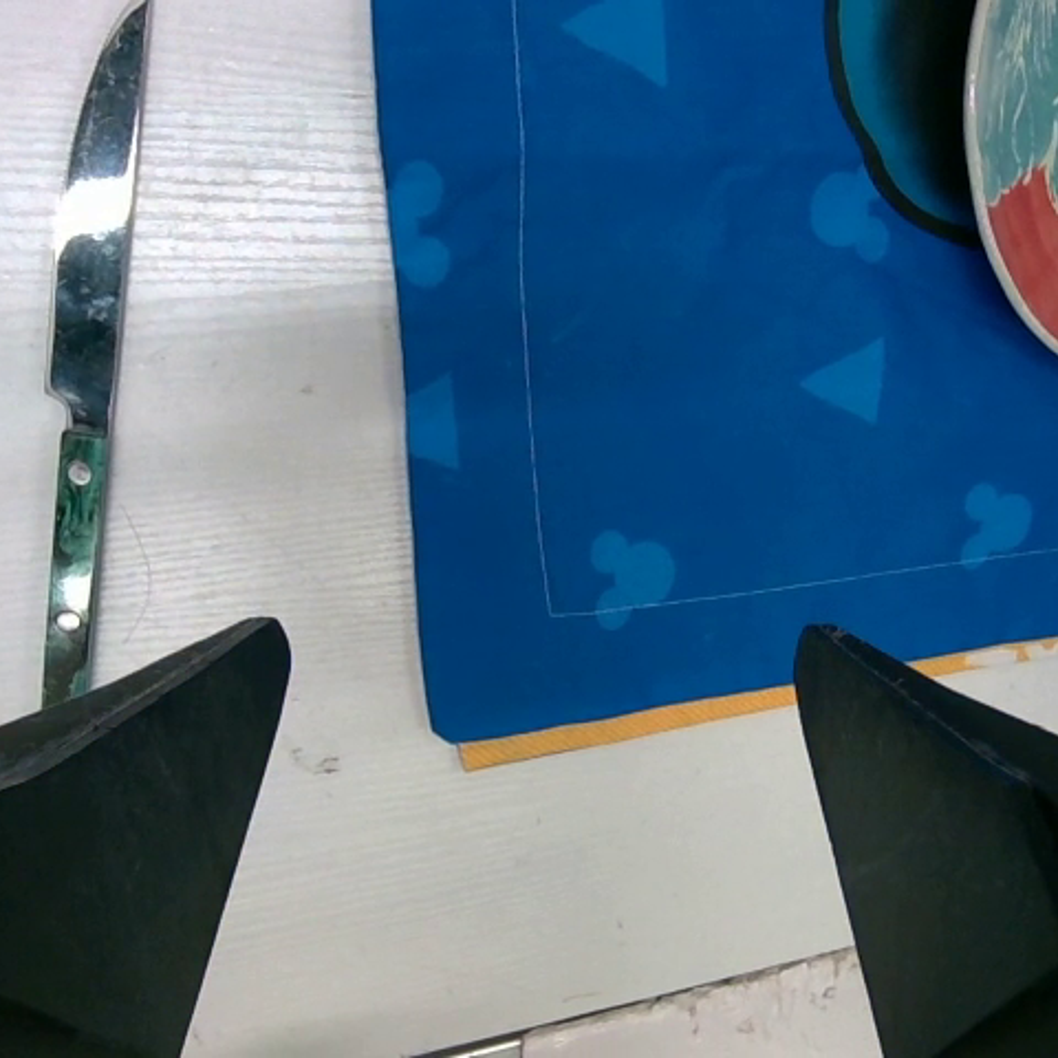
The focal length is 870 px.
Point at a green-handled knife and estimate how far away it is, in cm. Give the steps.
Location: (84, 333)
Edges: (49, 348), (117, 354)
Size in the image = sqrt((117 - 49)**2 + (354 - 348)**2) = 68 px
Actual size ~ 1.8 cm
Depth = focal length * actual size / size in the image = 870 * 1.8 / 68 = 23.0 cm
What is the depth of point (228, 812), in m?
0.12
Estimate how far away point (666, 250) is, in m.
0.28
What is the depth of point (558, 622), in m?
0.31
